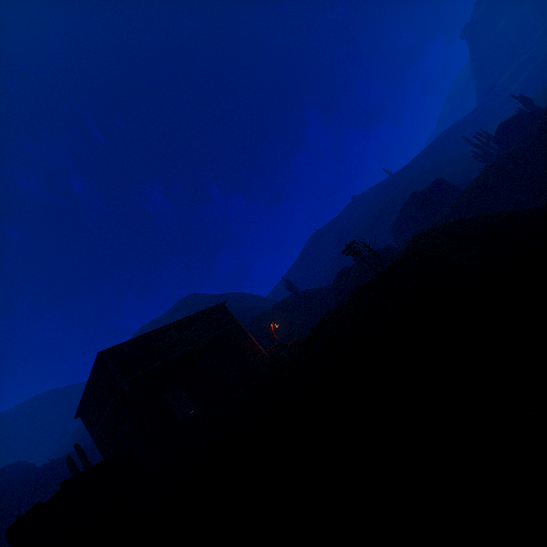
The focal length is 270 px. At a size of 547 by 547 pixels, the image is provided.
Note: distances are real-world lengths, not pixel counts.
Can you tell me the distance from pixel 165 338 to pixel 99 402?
17.3 ft

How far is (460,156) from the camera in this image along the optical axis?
62.2 metres

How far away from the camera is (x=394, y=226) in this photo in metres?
48.4

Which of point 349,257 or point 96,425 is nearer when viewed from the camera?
point 96,425

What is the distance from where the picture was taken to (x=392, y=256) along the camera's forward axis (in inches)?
1280

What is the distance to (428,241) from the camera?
672 inches

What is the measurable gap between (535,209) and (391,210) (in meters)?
50.8

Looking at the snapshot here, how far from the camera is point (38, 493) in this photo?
3117cm

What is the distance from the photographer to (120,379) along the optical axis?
15031 millimetres

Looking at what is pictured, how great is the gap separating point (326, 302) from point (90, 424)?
103 feet

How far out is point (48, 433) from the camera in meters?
77.8

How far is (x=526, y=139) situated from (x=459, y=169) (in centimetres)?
3073

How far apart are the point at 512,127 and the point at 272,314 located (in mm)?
40858

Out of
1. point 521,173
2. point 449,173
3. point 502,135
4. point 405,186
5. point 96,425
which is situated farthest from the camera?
point 405,186

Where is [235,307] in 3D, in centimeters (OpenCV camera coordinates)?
(-790, 702, 5684)

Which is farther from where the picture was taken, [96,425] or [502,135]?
[502,135]

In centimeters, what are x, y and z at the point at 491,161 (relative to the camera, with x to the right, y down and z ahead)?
(3552, -1821, 4466)

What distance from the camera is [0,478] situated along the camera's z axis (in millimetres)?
40938

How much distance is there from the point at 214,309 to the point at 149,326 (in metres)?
50.1

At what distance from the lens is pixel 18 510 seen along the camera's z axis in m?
29.4

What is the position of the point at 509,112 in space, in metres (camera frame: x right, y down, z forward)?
(67.99, -46.35, 78.69)

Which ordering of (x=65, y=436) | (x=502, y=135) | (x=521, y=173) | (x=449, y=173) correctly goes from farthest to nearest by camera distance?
(x=65, y=436) > (x=449, y=173) > (x=502, y=135) > (x=521, y=173)
